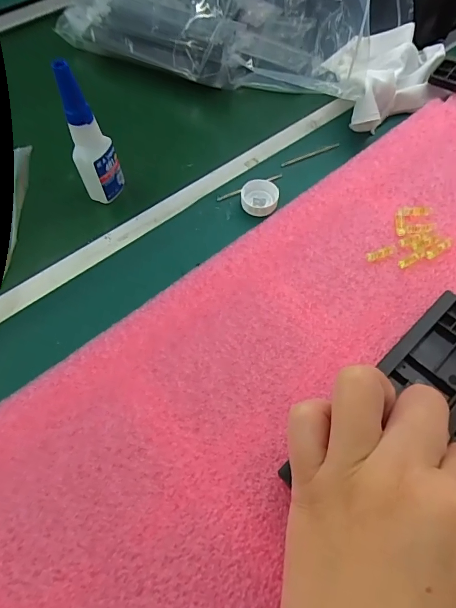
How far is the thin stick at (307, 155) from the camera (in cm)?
35.9
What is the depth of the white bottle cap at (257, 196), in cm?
32.9
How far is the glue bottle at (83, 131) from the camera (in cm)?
31.1
